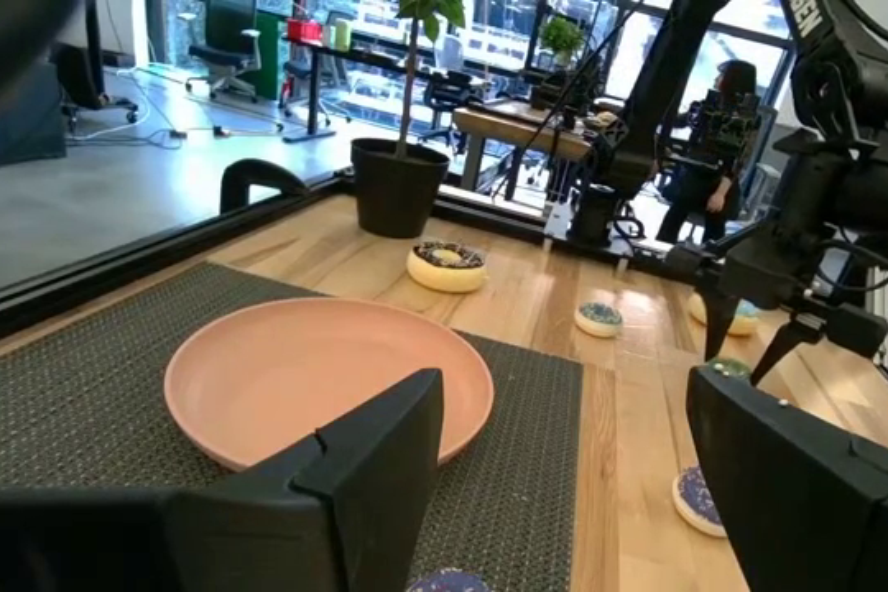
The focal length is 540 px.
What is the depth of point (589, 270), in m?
0.704
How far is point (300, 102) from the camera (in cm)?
436.1
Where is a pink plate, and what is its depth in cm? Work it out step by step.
Position in the image: (275, 370)
Edges: (165, 387), (490, 377)
Size in the image = sqrt((490 - 165)**2 + (387 - 377)**2) = 325 px
Real size ~ 19.4 cm
Depth = focal length * real size / size in the image = 540 * 19.4 / 325 = 32.2 cm
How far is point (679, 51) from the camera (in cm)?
60.8
